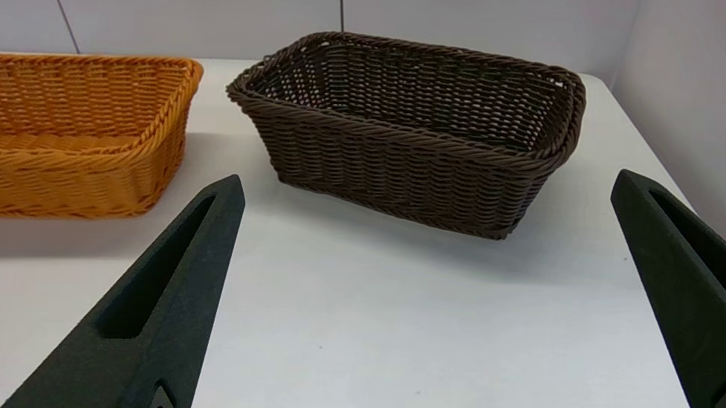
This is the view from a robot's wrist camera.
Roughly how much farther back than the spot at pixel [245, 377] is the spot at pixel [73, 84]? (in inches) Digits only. 8.2
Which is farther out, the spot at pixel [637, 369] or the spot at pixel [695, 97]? spot at pixel [695, 97]
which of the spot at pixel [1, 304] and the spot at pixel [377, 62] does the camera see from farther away spot at pixel [377, 62]
